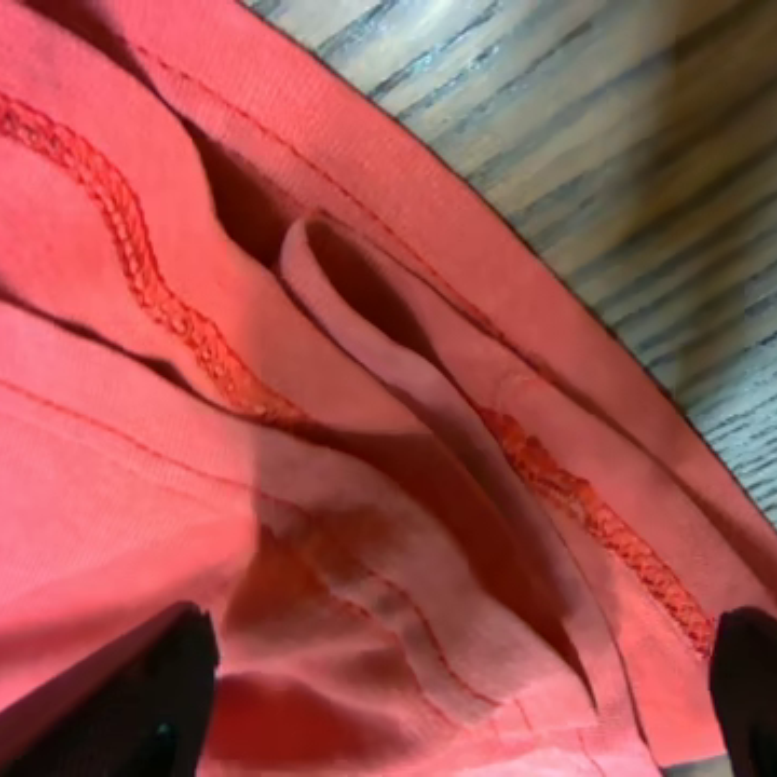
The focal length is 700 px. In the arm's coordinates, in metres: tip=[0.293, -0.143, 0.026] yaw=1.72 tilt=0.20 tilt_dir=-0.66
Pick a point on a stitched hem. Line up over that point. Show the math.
Stitched hem: at (61, 160)
Where the gripper would land: (484, 517)
Offset right in the image ≈ -0.062 m
Offset up in the image ≈ 0.055 m
Image right, in the arm's axes = (cos(yaw), sin(yaw)) = (cos(1.72), sin(1.72)) = (-0.149, 0.989)
Image up, in the arm's axes = (-sin(yaw), cos(yaw)) = (-0.989, -0.149)
Move = offset right · image right + offset up · image up = -0.062 · (-0.149, 0.989) + 0.055 · (-0.989, -0.149) = (-0.045, -0.070) m
New position = tip + move = (0.293, -0.143) + (-0.045, -0.070) = (0.248, -0.213) m
Length of the move = √((-0.045)² + (-0.070)²) = 0.083 m
Lined up before the move (within 0.02 m)? 0.083 ≥ 0.02, so no
